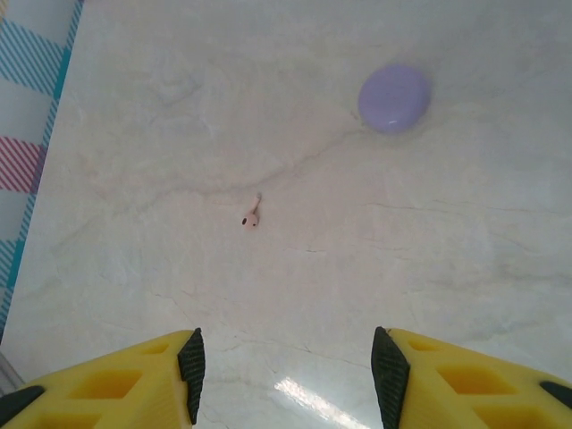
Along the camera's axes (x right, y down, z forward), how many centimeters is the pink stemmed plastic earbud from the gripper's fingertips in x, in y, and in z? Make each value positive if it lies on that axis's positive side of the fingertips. (-2.9, -3.2, 23.0)
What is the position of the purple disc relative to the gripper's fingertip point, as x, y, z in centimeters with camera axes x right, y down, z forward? (7.9, -12.2, 15.7)
